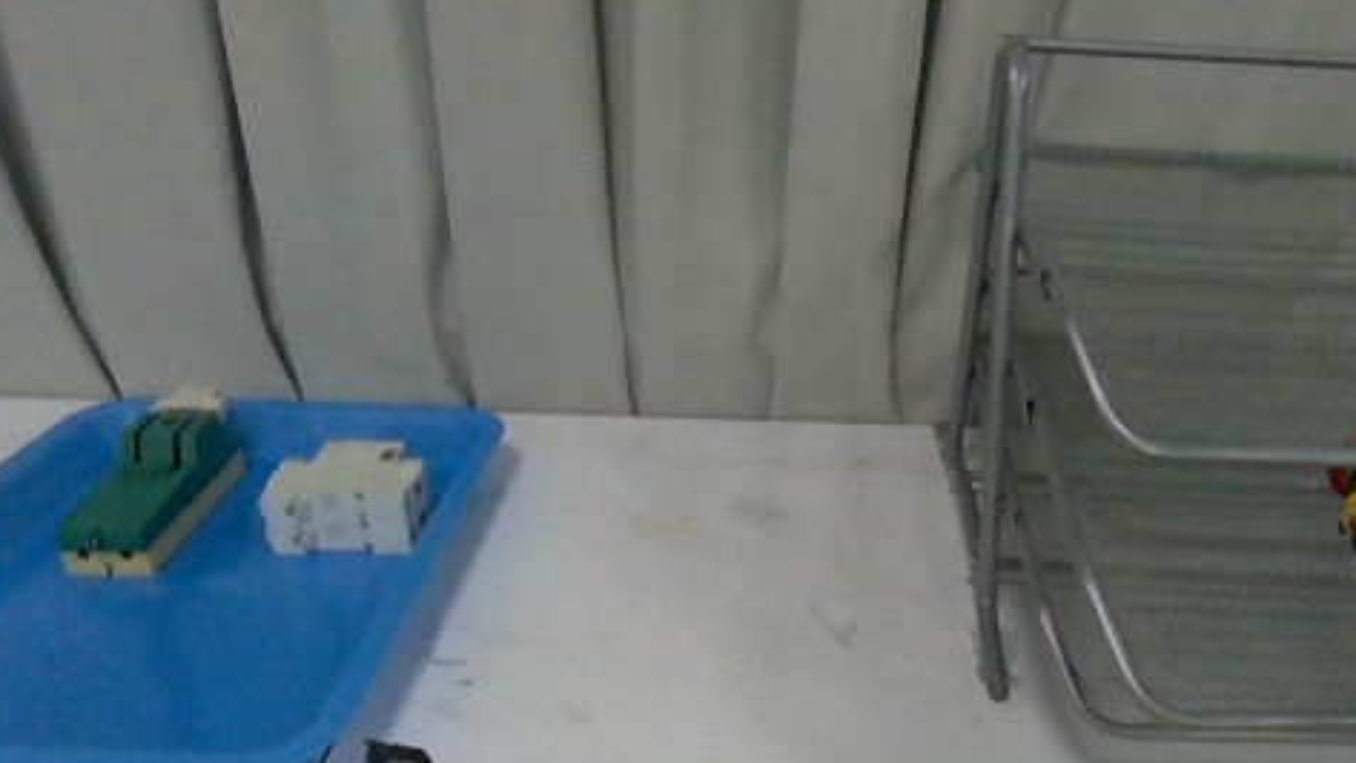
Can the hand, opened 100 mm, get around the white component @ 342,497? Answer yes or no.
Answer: Yes.
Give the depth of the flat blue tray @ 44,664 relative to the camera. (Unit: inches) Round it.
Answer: Looks like 21 in.
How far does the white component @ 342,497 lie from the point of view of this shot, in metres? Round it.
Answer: Its depth is about 0.61 m.
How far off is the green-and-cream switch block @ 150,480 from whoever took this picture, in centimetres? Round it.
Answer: That's 64 cm.
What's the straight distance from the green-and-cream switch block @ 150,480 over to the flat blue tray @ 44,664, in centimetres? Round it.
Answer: Just about 14 cm.
